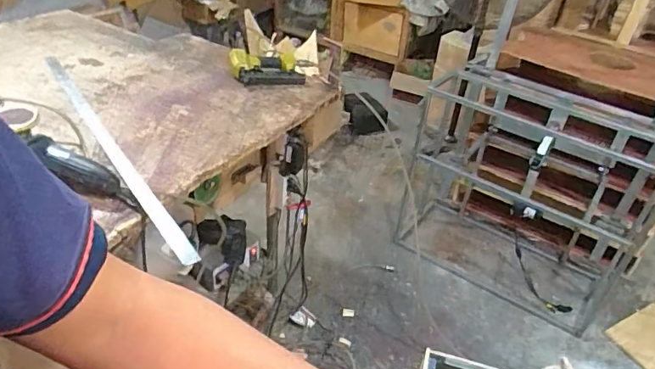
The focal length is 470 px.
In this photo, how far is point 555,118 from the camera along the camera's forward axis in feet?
5.07

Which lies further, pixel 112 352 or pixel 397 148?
pixel 397 148

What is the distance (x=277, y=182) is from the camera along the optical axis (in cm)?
136.3

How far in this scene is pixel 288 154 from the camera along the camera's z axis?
131.1 cm

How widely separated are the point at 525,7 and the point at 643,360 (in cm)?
140.0

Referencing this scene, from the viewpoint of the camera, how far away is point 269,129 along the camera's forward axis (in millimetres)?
1189

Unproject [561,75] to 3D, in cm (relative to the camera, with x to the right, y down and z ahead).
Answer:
(76.7, -35.6, 154.5)

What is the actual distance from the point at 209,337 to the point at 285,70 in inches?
43.72

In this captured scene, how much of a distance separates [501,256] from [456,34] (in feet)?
3.63

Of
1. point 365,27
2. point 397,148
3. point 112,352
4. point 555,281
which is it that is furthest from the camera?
point 365,27

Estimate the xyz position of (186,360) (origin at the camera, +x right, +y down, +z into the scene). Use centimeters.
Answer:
(-10.3, 12.8, 34.4)

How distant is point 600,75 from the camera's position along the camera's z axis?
154.1 cm

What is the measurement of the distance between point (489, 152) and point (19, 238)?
69.01 inches

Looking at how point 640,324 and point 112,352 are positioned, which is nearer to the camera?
point 112,352

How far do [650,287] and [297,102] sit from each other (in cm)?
143.8

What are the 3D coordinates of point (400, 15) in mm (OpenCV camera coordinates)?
(379, -879, 2491)

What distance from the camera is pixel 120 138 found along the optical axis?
1.09 m

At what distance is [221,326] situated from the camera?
36.2 cm

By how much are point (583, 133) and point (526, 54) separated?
34.7 centimetres

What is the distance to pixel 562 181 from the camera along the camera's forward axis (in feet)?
5.51

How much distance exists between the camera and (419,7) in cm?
237.9

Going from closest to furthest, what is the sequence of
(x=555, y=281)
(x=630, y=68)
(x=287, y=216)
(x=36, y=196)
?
(x=36, y=196)
(x=287, y=216)
(x=630, y=68)
(x=555, y=281)

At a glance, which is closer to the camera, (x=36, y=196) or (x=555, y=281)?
(x=36, y=196)
